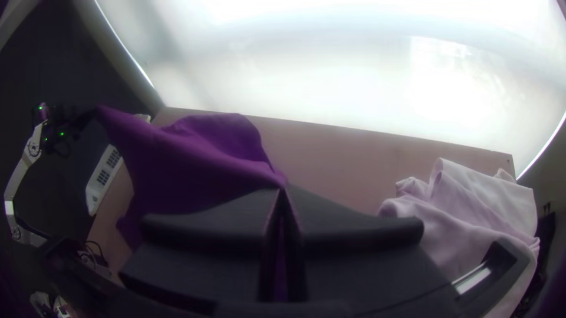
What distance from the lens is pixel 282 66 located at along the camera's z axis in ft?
1.82

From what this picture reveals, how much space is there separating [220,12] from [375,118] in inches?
21.51

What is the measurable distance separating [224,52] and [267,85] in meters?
0.18

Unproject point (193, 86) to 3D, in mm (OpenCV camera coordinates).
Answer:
(-415, -223, 852)

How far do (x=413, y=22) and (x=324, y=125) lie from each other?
0.31 metres

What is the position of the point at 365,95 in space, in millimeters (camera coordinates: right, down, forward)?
(221, -106, 507)

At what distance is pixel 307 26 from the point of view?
42.9 cm

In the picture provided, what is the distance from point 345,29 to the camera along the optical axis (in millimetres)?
394

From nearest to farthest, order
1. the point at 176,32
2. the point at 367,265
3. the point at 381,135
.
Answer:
the point at 367,265
the point at 381,135
the point at 176,32

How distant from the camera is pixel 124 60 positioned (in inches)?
38.65

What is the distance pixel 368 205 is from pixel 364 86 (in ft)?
1.02

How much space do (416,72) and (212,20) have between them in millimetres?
574

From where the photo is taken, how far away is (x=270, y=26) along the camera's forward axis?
466 millimetres

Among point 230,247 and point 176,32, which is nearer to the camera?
point 230,247

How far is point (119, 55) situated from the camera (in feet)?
3.12

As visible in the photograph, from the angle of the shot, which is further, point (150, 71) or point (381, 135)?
point (150, 71)

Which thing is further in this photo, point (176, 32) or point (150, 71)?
point (150, 71)

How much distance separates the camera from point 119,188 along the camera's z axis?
551 mm

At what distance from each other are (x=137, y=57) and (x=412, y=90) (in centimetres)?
128.1

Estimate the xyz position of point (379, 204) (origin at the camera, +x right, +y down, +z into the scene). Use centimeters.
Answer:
(16.4, 11.8, 30.5)

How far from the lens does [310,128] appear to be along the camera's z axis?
45.7 cm

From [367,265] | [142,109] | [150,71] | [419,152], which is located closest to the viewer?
[367,265]

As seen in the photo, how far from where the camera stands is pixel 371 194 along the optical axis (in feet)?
1.05
